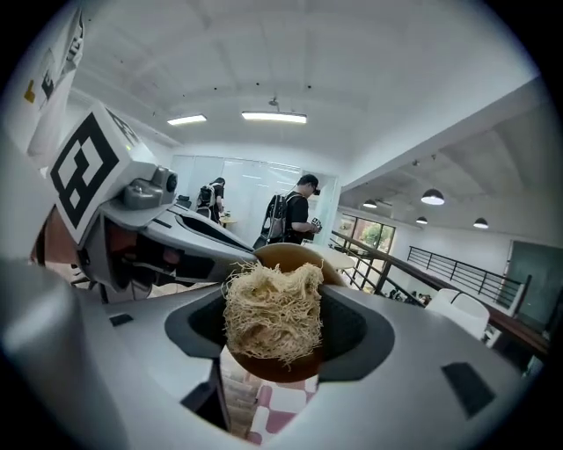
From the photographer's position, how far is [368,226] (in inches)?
250.06

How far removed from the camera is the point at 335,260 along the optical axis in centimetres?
155.3

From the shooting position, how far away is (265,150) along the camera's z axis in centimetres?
334.5

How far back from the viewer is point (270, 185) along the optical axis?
3.416 meters

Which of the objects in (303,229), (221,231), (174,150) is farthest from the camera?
(174,150)

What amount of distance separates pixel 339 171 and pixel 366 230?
486.1 centimetres

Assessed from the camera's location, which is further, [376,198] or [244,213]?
[376,198]

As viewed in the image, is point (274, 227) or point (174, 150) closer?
point (274, 227)

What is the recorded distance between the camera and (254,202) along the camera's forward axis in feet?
11.465

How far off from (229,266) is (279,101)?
349.8 centimetres

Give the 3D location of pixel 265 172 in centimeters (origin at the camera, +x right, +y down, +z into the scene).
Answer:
(-36.7, -128.4, 340.6)

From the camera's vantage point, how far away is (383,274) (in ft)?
3.981

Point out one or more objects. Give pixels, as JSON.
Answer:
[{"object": "bowl", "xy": [283, 367]}, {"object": "scrubber", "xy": [272, 309]}]

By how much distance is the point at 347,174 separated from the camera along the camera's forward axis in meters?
2.993

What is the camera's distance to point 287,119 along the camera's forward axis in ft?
6.737

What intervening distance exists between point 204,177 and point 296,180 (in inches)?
106.72

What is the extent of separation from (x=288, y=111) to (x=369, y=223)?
653.5 centimetres

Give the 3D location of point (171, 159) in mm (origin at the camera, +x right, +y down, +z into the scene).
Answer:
(-3848, -2197, 3729)
